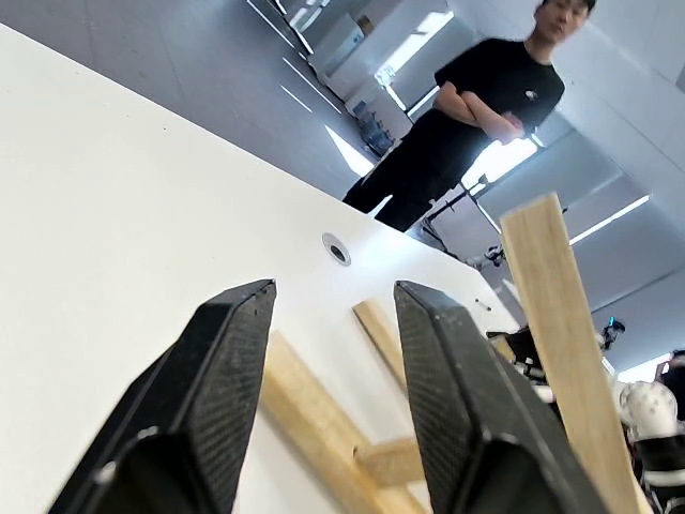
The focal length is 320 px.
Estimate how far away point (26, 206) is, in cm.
20.4
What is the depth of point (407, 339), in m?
0.088
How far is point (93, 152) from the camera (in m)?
0.272
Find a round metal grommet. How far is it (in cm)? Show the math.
Location: (334, 245)
Edges: (323, 236), (350, 263)
Size in pixels = sqrt((350 - 323)^2 + (263 - 236)^2) = 38 px
True size ≈ 6.1 cm
Distance = focal length * true size / size in pixels = 320 * 6.1 / 38 = 51.4 cm
